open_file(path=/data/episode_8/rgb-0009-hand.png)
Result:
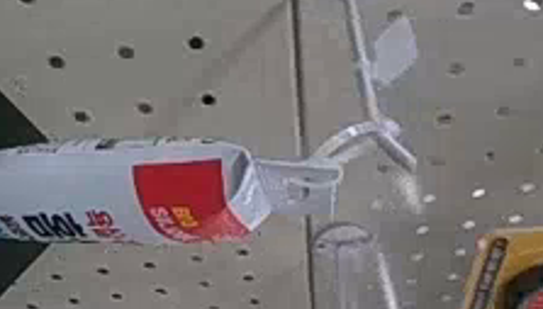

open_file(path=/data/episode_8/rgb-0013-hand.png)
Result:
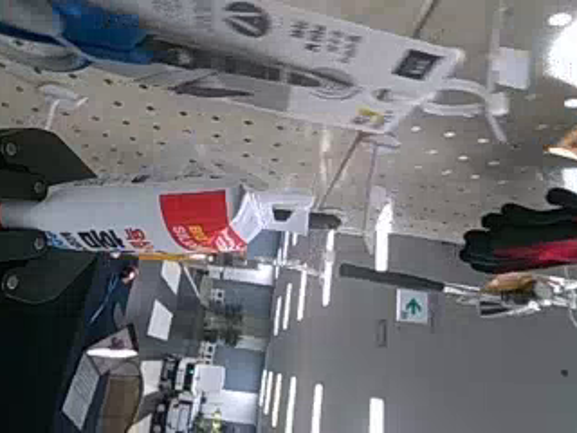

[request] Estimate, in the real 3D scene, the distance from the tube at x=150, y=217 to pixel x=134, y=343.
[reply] 180.9 centimetres
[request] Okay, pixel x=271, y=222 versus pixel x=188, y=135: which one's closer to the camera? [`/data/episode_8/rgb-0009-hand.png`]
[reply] pixel x=188, y=135
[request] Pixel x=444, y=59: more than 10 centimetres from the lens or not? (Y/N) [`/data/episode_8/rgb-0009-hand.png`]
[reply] Y
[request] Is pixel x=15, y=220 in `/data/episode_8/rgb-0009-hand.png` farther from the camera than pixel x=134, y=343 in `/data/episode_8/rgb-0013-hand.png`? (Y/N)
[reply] N
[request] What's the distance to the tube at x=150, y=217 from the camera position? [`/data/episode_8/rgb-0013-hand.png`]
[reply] 10.2 centimetres
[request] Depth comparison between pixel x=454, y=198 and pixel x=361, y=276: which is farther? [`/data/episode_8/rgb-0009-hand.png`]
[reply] pixel x=361, y=276
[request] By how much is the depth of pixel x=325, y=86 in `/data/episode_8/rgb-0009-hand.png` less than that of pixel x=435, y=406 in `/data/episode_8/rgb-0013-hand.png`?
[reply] 213.6 centimetres
